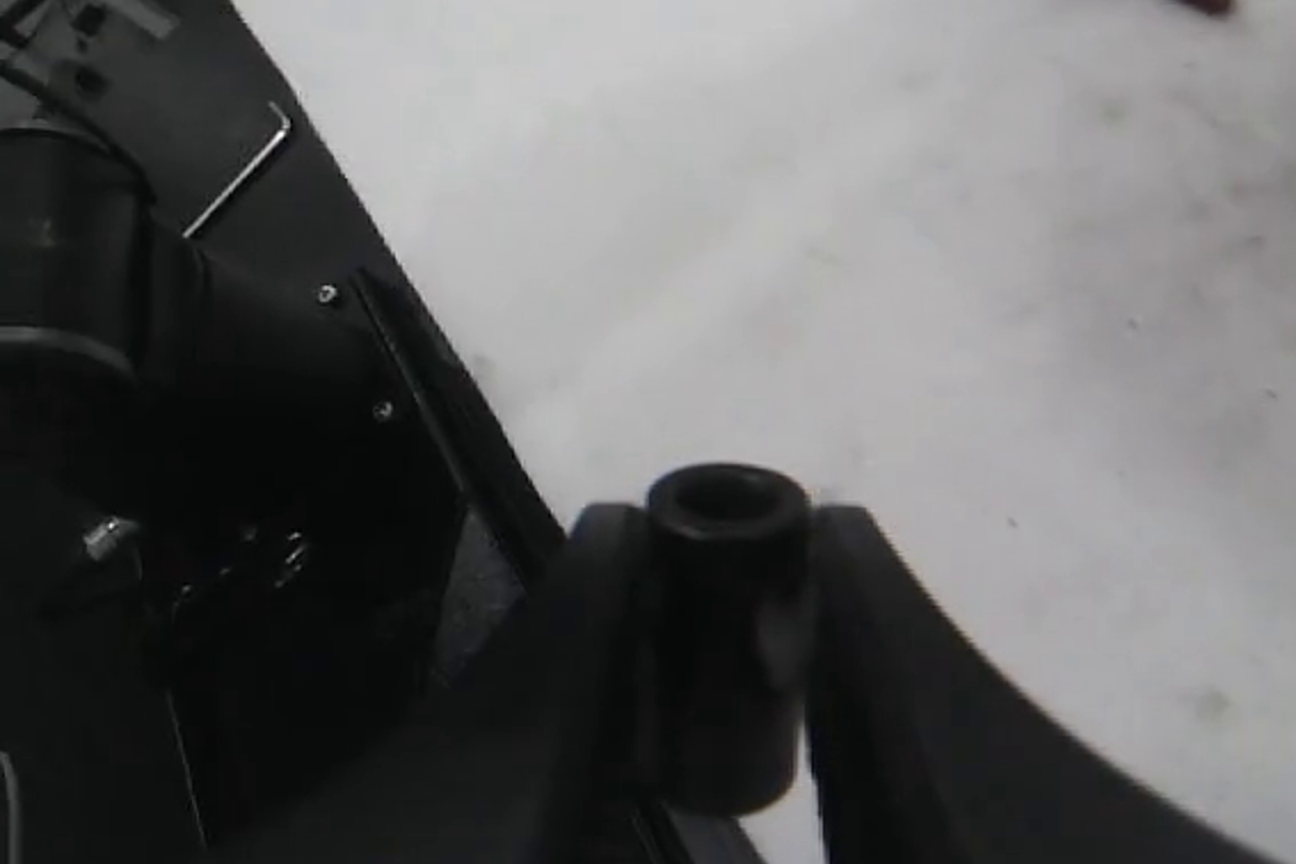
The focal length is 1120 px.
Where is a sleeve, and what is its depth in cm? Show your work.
Pixel: (728, 654)
Endpoints: (730, 465), (730, 814)
Size in the image = 814 - 465 = 349 px
Physical size ≈ 3.4 cm
Depth = focal length · physical size / size in the image = 1120 · 3.4 / 349 = 10.9 cm
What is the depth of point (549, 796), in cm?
6.7
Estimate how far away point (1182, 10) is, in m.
0.37
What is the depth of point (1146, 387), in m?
0.33
